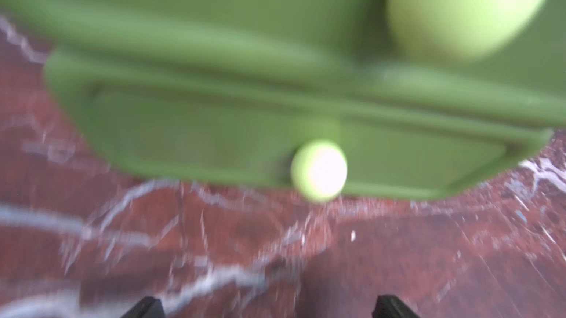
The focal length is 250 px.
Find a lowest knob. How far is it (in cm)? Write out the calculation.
Pixel: (319, 170)
Edge pixels: (318, 140), (318, 203)
Span in pixels = 203 − 140 = 63 px
Real span ≈ 2.3 cm
Depth = focal length × real span / span in pixels = 250 × 2.3 / 63 = 9.1 cm
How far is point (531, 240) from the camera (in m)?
0.167
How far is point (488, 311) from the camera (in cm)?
13.8
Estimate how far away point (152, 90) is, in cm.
7.4
